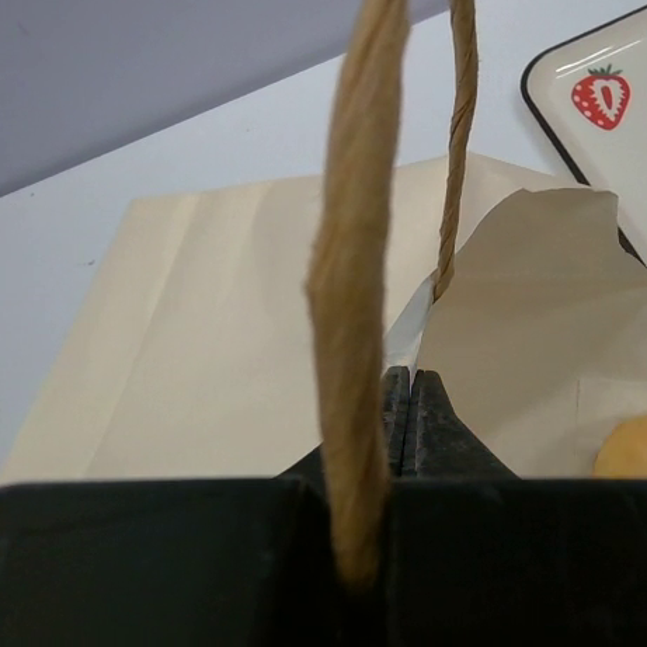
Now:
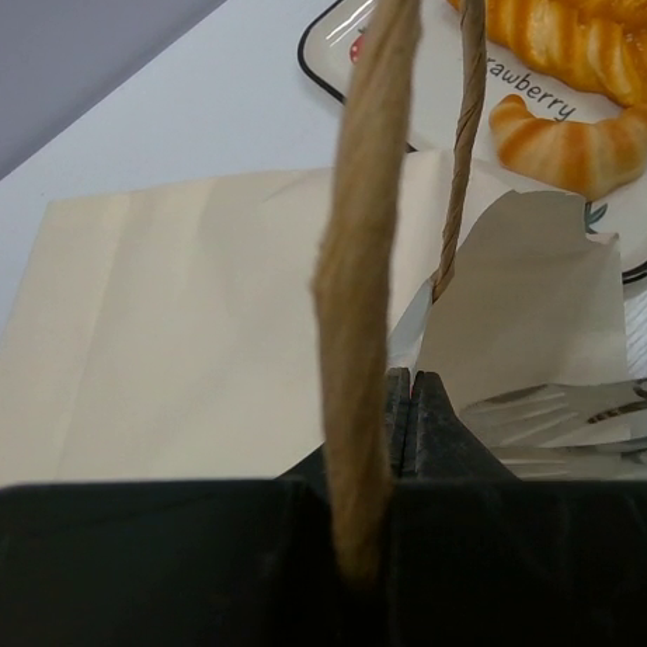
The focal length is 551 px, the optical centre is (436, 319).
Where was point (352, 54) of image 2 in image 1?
[574, 92]
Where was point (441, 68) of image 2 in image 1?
out of view
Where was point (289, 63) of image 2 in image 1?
[510, 82]
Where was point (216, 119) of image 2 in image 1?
[423, 114]
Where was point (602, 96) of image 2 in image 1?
out of view
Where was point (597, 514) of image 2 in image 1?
on the gripper
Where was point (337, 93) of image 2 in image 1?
[547, 127]
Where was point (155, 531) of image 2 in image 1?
on the gripper
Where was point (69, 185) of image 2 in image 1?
[274, 131]
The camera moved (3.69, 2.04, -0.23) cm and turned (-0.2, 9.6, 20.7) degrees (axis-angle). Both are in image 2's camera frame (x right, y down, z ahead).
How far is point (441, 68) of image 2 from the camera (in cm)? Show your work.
Match in image 1: out of view, so can't triangulate
Depth by eye ≈ 44.2 cm
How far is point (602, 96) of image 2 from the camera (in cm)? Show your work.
Match in image 1: out of view, so can't triangulate
Depth by eye ≈ 40.1 cm
